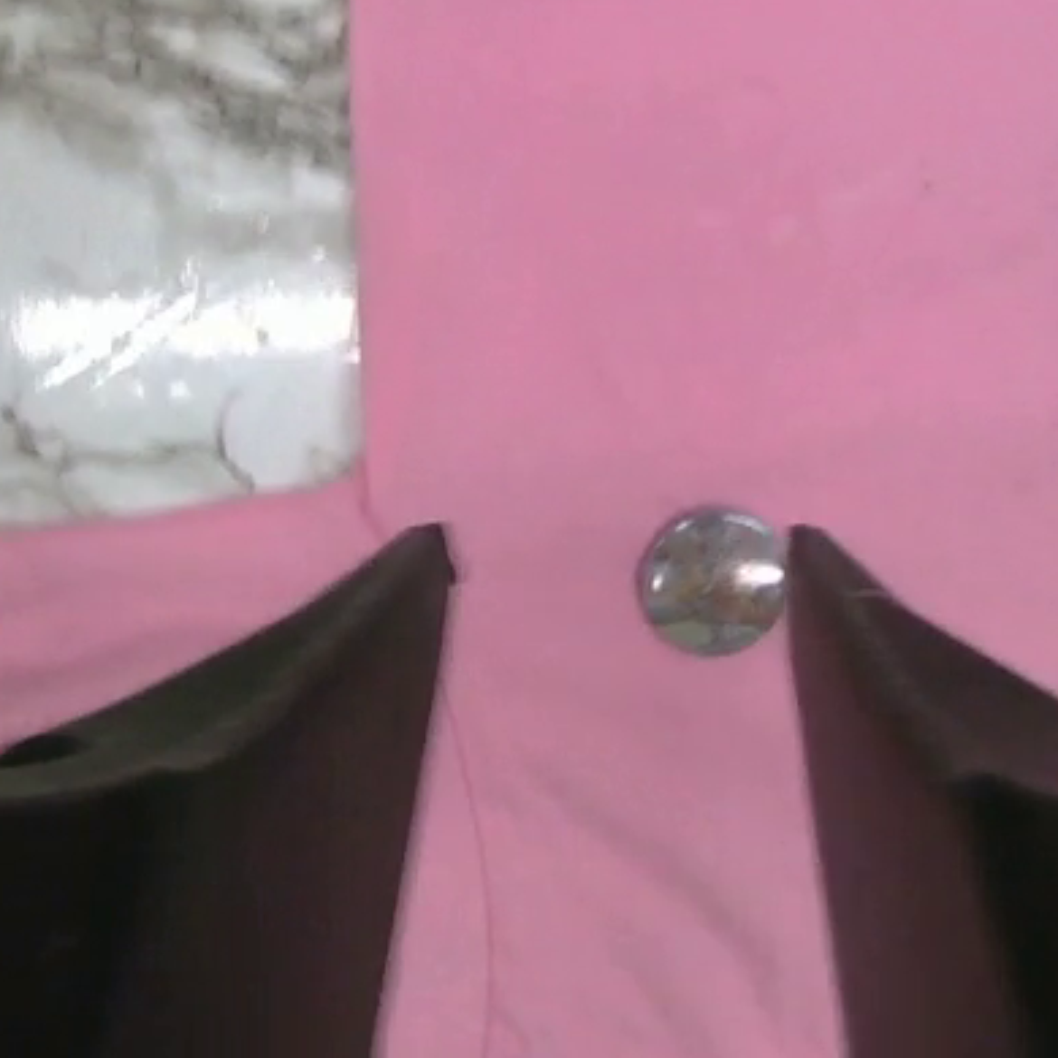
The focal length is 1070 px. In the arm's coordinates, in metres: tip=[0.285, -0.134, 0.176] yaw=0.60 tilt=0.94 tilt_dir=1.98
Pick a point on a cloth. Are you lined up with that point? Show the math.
Cloth: pixel (969, 164)
Going straight down, the gripper lands at: (503, 509)
Offset right in the picture: about 0.146 m
Offset up in the picture: about 0.106 m
Picture right, in the arm's axes = (cos(yaw), sin(yaw)) = (cos(0.60), sin(0.60)) = (0.825, 0.565)
Picture up, in the arm's axes = (-sin(yaw), cos(yaw)) = (-0.565, 0.825)
Move = offset right * picture right + offset up * picture up = 0.146 * (0.825, 0.565) + 0.106 * (-0.565, 0.825) = (0.061, 0.170) m
New position = tip + move = (0.285, -0.134) + (0.061, 0.170) = (0.346, 0.036) m
Distance to move = sqrt(0.061^2 + 0.170^2) = 0.181 m
Lined up (within 0.02 m)? 0.181 >= 0.02, so no
